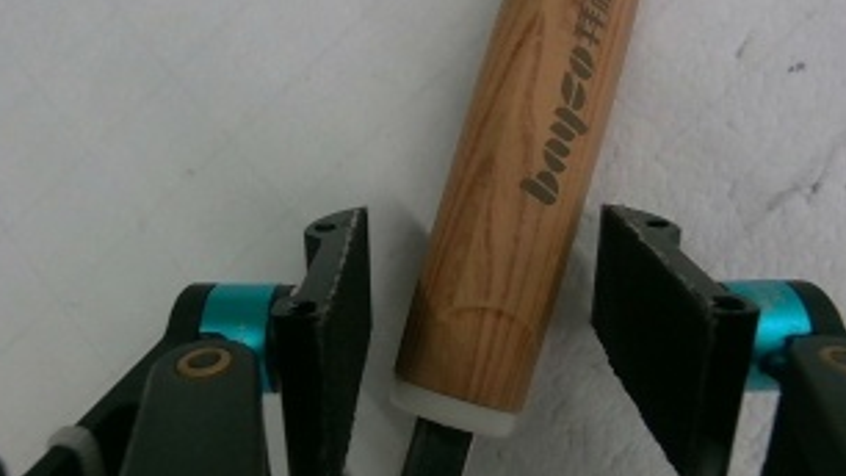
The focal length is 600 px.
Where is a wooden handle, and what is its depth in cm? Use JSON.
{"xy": [534, 125], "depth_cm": 9.8}
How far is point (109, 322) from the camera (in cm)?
12.3
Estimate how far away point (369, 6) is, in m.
0.123
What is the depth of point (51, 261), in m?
0.126
